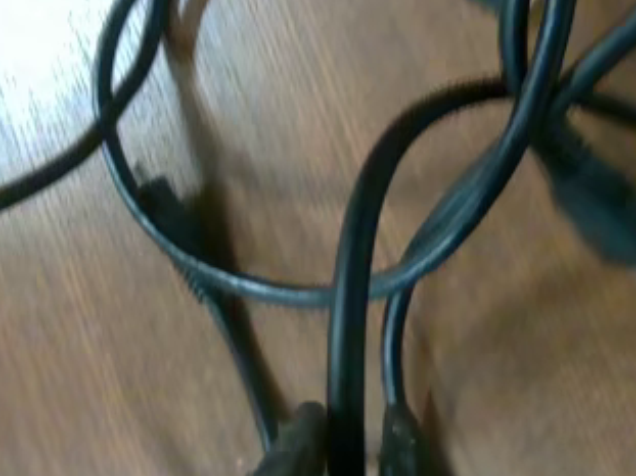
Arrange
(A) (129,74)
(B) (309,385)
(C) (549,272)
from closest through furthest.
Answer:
(C) (549,272), (B) (309,385), (A) (129,74)

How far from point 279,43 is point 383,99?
38 millimetres

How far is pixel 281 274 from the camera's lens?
0.196 m

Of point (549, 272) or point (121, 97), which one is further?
point (121, 97)

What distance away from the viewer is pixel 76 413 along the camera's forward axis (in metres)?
0.224

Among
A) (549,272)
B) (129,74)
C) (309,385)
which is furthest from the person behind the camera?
(129,74)

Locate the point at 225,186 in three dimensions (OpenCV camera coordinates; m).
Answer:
(-0.028, -0.016, 0.203)

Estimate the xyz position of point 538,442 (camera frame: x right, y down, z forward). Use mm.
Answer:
(56, 52, 168)

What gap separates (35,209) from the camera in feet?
0.761

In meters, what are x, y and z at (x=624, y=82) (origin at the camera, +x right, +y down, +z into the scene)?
(0.077, -0.039, 0.159)

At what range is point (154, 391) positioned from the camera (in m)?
0.213

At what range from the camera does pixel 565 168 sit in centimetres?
13.7

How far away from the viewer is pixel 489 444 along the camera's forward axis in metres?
0.173

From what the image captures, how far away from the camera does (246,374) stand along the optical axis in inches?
7.76

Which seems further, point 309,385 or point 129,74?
point 129,74

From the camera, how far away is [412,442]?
8.0 centimetres

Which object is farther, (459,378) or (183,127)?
(183,127)

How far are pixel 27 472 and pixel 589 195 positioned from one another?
0.201 metres

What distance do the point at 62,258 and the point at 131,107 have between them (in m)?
0.056

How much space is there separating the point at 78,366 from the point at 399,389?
110 mm

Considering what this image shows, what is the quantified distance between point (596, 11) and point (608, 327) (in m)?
0.080

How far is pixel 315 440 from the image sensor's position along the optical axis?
0.085 meters

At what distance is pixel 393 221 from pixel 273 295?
3.9 centimetres
